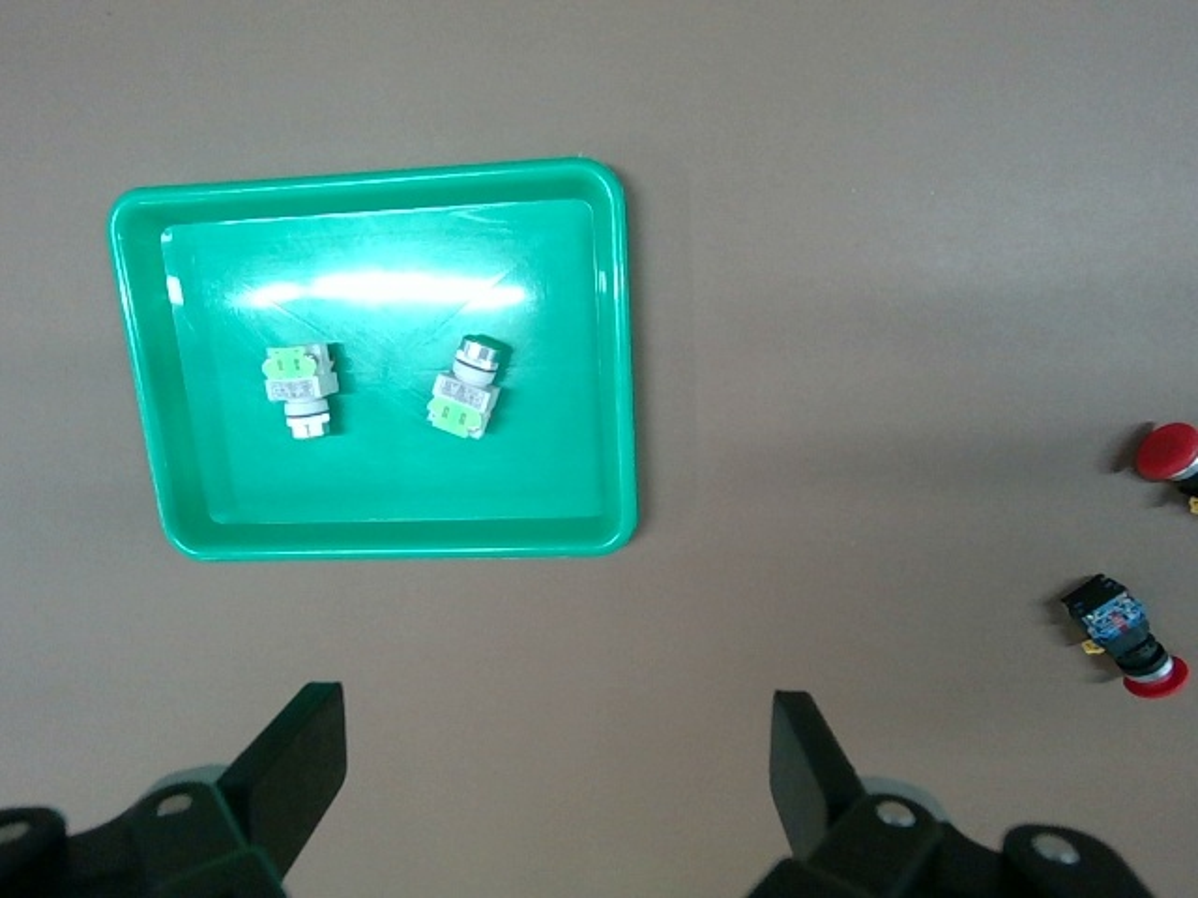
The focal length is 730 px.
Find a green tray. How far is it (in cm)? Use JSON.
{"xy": [384, 266], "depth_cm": 48.3}
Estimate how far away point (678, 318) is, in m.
0.476
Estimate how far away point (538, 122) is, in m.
0.454
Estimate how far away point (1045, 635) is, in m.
0.506
